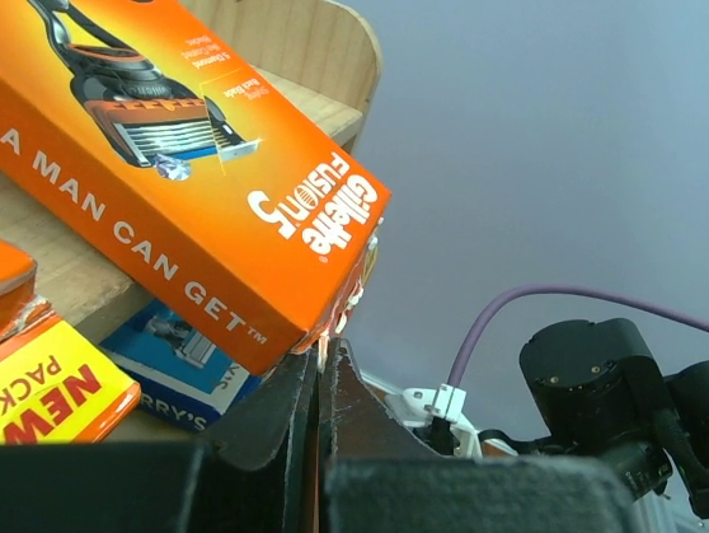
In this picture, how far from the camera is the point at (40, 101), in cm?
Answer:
11.6 centimeters
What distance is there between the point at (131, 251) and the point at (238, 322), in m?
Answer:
0.032 meters
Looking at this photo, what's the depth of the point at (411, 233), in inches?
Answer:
26.7 inches
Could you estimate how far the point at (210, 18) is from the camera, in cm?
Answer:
31.3 centimeters
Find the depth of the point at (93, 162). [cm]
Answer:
11.6 centimeters
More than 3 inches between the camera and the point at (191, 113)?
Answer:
Yes
